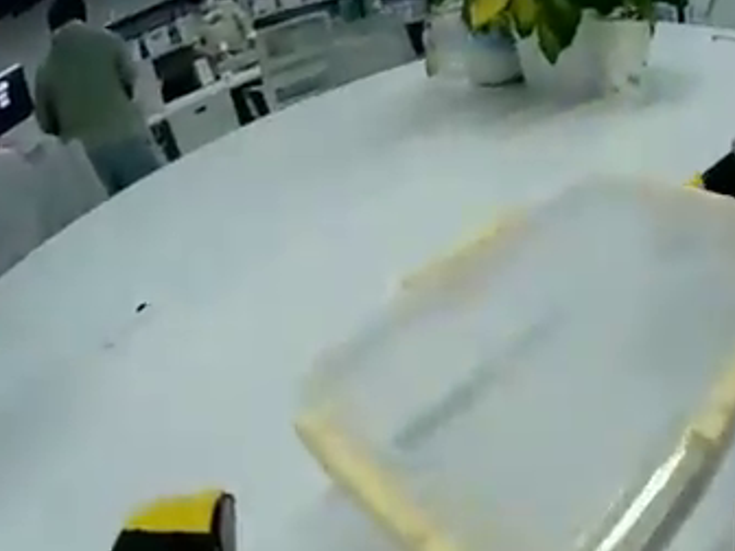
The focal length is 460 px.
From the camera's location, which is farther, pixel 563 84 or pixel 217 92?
pixel 217 92

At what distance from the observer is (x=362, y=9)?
3844mm

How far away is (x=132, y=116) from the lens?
209.0 cm

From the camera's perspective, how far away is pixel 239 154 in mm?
738

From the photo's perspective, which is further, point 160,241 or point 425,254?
point 160,241

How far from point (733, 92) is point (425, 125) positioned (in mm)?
457

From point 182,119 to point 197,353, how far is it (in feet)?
8.691

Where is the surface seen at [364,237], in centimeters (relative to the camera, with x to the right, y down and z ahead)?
(-0.3, -2.9, 35.7)

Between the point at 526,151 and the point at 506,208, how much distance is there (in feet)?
0.395

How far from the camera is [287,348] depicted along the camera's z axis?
0.271 meters

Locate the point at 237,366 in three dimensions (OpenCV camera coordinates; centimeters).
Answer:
(-8.1, 5.3, 27.1)

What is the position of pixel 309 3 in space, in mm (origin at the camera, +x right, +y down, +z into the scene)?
(-897, -3245, 4892)

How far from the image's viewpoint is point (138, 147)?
2144 millimetres

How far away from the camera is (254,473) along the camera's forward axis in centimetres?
20.1

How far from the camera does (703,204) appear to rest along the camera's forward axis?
0.518 feet

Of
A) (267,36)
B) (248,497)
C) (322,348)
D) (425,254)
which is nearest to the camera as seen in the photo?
(248,497)

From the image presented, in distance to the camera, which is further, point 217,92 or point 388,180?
point 217,92

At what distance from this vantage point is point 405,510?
0.094m

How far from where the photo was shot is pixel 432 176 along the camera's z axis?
42.3cm

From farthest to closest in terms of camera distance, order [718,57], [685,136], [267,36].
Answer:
[267,36], [718,57], [685,136]

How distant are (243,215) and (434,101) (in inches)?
14.64

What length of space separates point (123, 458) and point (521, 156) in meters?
0.410

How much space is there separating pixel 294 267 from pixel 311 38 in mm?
2637
